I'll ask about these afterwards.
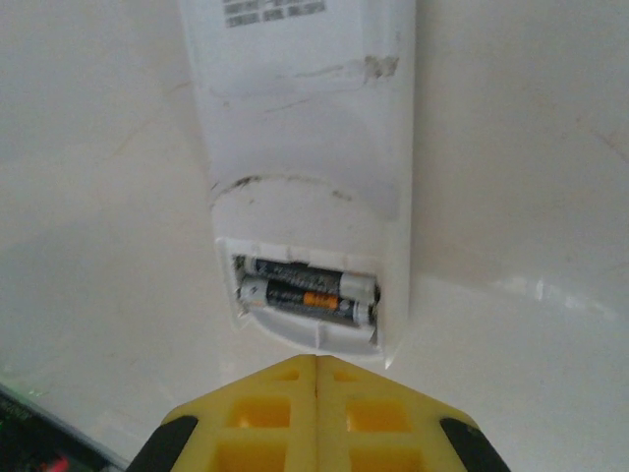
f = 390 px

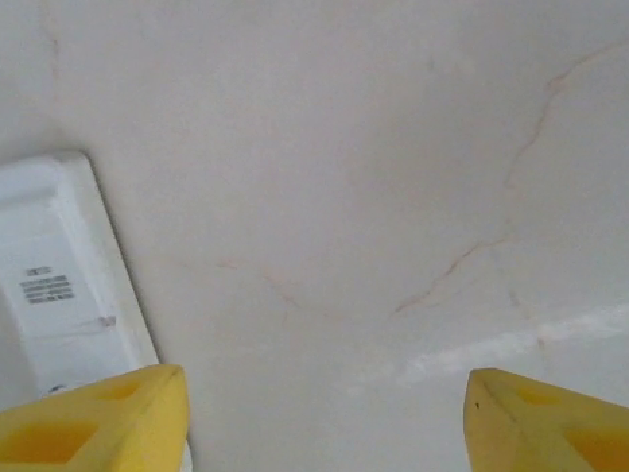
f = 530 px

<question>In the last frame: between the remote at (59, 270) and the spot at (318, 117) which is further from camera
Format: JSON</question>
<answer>{"estimate": "remote at (59, 270)"}</answer>
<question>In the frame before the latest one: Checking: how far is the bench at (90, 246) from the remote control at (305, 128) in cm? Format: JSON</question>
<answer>{"estimate_cm": 14.0}</answer>
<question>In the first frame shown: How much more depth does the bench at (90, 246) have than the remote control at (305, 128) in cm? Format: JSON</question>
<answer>{"estimate_cm": 9.0}</answer>
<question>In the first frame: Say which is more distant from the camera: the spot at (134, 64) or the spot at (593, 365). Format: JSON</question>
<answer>{"estimate": "spot at (134, 64)"}</answer>
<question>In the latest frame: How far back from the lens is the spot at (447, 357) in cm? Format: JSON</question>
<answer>{"estimate_cm": 17.4}</answer>
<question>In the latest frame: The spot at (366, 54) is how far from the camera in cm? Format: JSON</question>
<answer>{"estimate_cm": 14.9}</answer>
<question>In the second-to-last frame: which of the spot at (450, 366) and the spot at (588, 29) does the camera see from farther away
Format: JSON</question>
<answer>{"estimate": "spot at (450, 366)"}</answer>
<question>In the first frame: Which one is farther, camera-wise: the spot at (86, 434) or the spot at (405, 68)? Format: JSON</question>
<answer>{"estimate": "spot at (86, 434)"}</answer>
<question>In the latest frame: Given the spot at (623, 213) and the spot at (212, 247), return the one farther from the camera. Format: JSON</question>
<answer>{"estimate": "spot at (212, 247)"}</answer>
